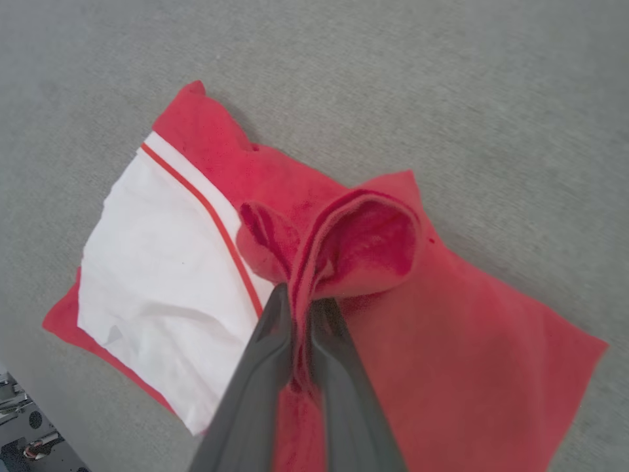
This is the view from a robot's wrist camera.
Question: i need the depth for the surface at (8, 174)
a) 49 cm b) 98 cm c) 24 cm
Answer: c

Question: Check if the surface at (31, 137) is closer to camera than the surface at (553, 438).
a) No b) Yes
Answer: a

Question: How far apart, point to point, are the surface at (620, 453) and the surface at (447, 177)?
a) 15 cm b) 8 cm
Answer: a

